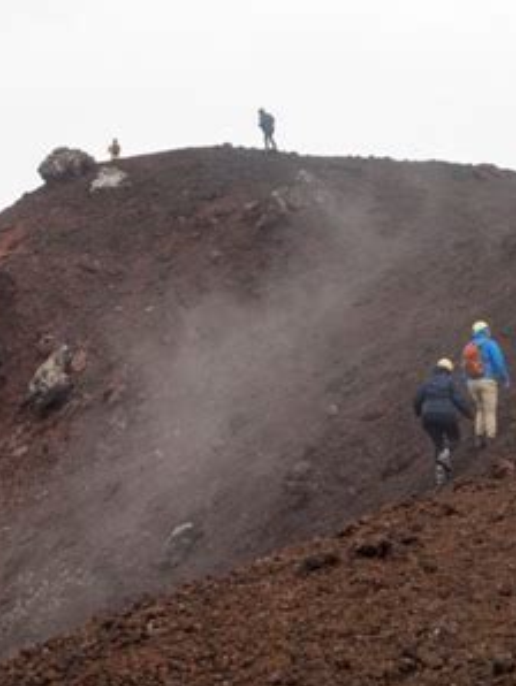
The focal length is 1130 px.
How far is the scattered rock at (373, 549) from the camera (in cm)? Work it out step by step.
Opposite edges: (354, 554), (393, 546)
True size: about 32.0 cm
Apparent size = sqrt((393 - 354)^2 + (554 - 546)^2) = 40 px
Distance from the camera = focal length * true size / apparent size = 1130 * 32.0 / 40 = 904.0 cm
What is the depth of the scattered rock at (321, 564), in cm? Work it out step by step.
Opposite edges: (298, 569), (339, 559)
True size: about 34.5 cm
Apparent size = sqrt((339 - 298)^2 + (569 - 559)^2) = 42 px
Distance from the camera = focal length * true size / apparent size = 1130 * 34.5 / 42 = 928.2 cm
